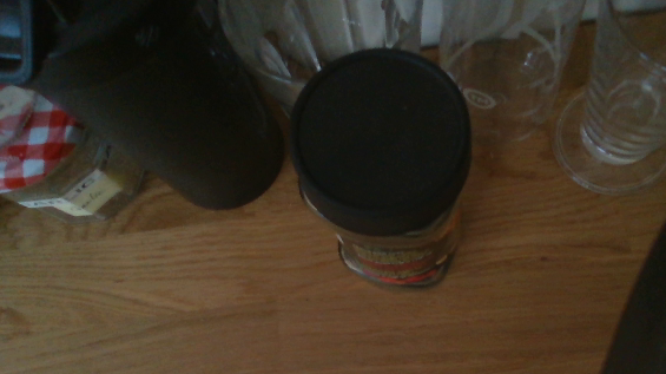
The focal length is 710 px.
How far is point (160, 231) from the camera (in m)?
0.422
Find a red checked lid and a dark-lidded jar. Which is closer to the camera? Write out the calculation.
Red checked lid: at (40, 133), depth ≈ 33.5 cm
Dark-lidded jar: at (381, 145), depth ≈ 25.3 cm
Comparison: 25.3 < 33.5
Closer: dark-lidded jar
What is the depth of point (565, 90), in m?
0.426
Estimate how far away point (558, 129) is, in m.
0.420
